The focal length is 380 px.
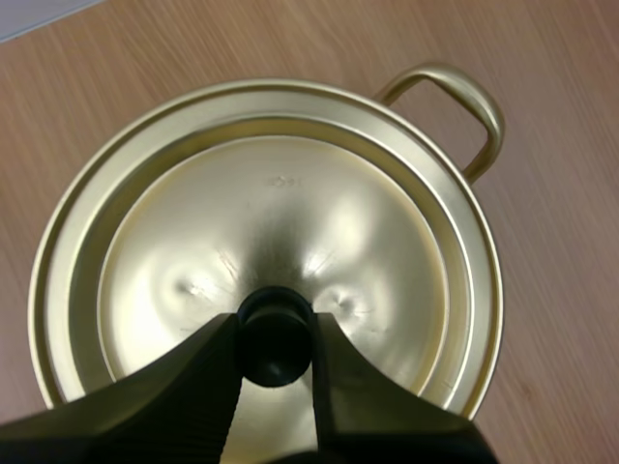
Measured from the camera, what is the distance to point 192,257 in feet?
0.458

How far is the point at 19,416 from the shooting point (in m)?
0.224

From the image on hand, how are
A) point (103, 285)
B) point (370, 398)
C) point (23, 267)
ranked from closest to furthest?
1. point (370, 398)
2. point (103, 285)
3. point (23, 267)

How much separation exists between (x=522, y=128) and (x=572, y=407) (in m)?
0.181

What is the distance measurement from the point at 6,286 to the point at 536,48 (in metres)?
0.359

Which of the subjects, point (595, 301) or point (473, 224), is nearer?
point (473, 224)

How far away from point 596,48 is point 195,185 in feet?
0.868

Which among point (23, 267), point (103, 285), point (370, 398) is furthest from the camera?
point (23, 267)

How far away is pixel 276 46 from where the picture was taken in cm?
23.0

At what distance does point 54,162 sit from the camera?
22.4 centimetres

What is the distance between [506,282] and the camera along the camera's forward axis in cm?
23.6

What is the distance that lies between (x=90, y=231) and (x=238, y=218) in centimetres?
5.2

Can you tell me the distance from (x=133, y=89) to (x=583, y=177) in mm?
287

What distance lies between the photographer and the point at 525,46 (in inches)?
9.34

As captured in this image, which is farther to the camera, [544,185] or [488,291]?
[544,185]

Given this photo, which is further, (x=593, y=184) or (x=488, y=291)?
(x=593, y=184)

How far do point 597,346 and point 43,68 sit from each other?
0.384 metres

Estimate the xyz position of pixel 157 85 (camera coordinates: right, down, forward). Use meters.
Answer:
(-0.097, -0.088, 0.227)

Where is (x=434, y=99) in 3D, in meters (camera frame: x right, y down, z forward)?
(0.074, -0.083, 0.235)

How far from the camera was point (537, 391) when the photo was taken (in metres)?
0.236

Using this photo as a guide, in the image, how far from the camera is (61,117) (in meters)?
0.224

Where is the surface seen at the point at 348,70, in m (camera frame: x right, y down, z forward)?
(0.020, -0.100, 0.232)

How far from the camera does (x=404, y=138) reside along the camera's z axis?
13.9cm
